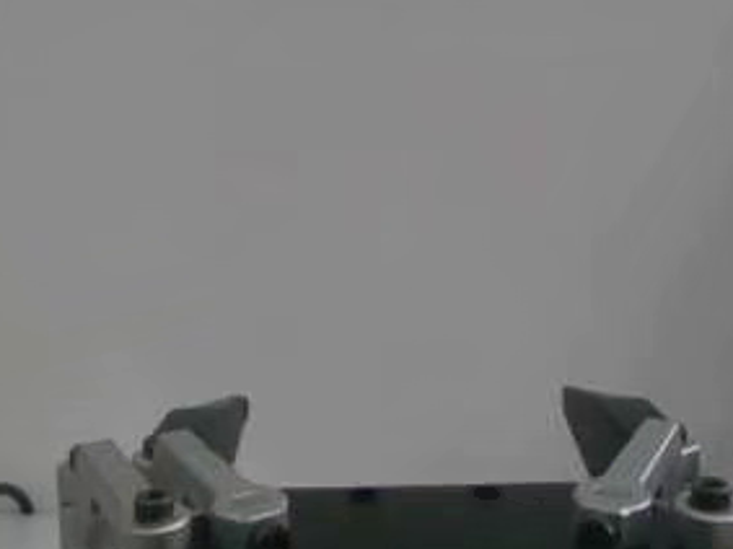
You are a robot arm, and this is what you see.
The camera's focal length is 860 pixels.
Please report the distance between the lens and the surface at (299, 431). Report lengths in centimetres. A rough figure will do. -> Somewhere near 57 cm.
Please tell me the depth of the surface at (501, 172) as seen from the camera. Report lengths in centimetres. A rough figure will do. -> I'd estimate 58 cm.
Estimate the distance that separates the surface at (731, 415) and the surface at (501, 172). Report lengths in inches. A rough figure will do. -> Looks like 10 in.
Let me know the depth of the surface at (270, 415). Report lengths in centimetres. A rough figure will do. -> Depth: 57 cm.
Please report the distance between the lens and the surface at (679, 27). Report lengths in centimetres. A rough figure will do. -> The surface at (679, 27) sits about 60 cm away.
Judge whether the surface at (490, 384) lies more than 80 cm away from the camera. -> Nope.
